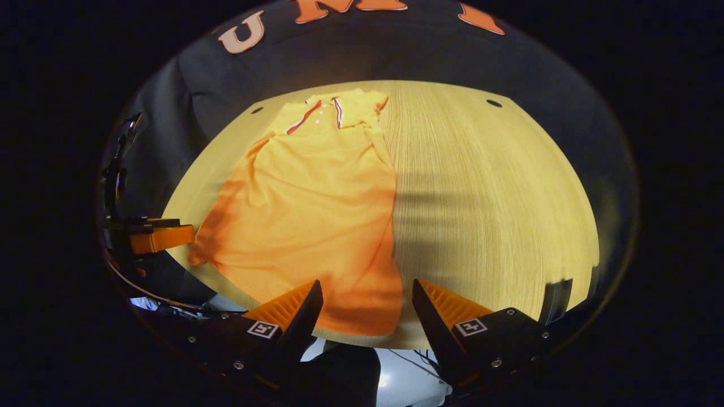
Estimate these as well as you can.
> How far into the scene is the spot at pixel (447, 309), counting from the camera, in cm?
8.9 centimeters
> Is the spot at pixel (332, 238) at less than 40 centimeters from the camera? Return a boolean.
true
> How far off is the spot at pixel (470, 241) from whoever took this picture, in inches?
6.4 inches
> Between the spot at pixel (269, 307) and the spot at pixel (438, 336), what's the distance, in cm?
10.6 centimeters
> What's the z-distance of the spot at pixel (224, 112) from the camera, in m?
0.538 meters
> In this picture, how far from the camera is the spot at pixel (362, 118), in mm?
306 millimeters
